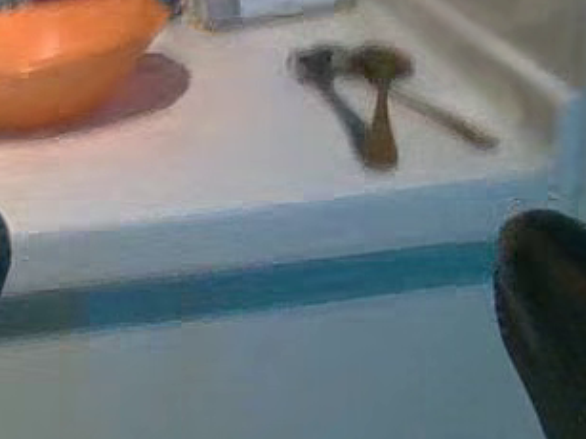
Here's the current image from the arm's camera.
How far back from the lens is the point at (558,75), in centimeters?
39.7 cm.

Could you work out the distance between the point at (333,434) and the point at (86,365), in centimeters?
15.3 cm.

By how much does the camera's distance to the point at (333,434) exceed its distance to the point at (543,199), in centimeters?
8.2 cm.

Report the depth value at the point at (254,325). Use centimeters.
43.5 cm.

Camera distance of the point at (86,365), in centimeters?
43.5 cm.

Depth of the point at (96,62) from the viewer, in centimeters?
44.9 cm.

